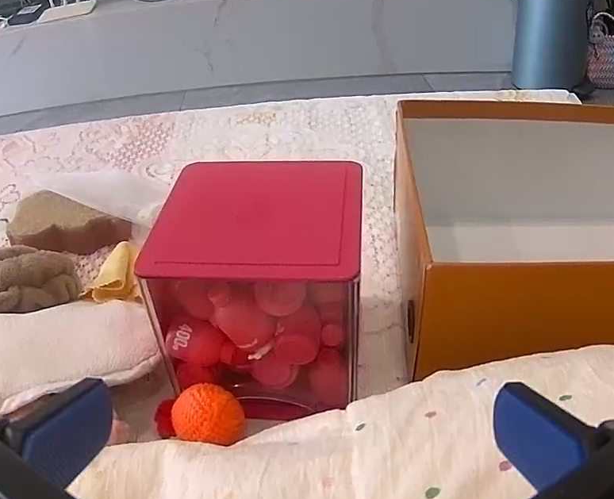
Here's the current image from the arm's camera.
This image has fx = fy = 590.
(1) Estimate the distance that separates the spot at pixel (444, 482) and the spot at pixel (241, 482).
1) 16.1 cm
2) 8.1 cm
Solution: 2) 8.1 cm
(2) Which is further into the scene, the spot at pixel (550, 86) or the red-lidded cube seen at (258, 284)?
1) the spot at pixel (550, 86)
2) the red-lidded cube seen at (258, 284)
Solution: 1) the spot at pixel (550, 86)
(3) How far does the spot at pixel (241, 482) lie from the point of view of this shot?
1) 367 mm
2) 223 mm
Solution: 2) 223 mm
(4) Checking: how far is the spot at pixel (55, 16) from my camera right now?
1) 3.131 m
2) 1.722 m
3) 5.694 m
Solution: 2) 1.722 m
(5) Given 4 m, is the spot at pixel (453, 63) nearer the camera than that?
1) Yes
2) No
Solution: 1) Yes
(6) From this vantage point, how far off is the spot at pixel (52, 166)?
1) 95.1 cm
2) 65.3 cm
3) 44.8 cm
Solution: 2) 65.3 cm
